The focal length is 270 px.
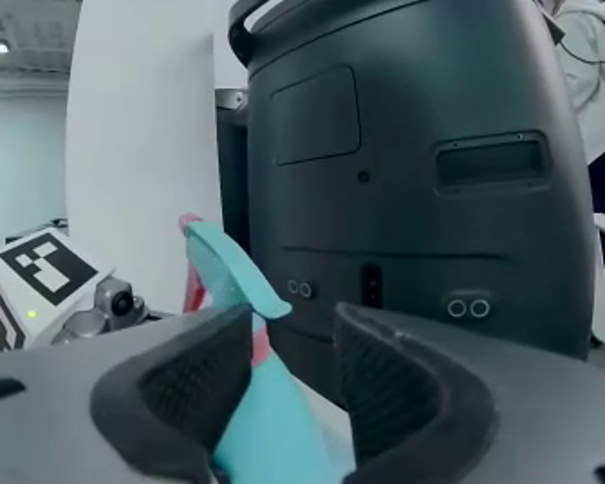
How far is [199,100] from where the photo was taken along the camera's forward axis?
1.312 ft

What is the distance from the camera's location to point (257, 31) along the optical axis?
1.283 feet

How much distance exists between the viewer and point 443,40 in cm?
24.0

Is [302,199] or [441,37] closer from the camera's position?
[441,37]

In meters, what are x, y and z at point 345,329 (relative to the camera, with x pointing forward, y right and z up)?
(0.101, 0.016, -0.033)

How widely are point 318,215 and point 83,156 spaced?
34.4cm

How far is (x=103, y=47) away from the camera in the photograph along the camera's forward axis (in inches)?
11.09

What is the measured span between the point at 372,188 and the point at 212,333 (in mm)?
282

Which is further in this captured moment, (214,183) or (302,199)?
(214,183)

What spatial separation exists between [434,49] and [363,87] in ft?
0.323

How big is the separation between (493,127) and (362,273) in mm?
235

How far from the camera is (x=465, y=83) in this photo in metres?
0.243

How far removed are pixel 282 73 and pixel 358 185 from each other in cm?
22.2

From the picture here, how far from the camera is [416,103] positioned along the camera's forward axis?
0.274 m

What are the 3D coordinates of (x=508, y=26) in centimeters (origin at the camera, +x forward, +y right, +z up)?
(20.6, 24.5, 23.1)

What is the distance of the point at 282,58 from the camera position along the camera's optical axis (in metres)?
0.366

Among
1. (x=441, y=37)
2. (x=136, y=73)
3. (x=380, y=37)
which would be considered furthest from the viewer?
(x=136, y=73)

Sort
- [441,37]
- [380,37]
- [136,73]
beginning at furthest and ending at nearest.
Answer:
[136,73]
[380,37]
[441,37]

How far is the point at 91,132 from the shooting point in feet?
0.991

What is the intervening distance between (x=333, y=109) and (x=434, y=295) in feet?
0.875

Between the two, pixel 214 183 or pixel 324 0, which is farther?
pixel 214 183

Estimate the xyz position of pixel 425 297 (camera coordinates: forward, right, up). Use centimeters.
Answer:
(31.7, 14.5, -6.9)

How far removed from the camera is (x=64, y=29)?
1654 mm
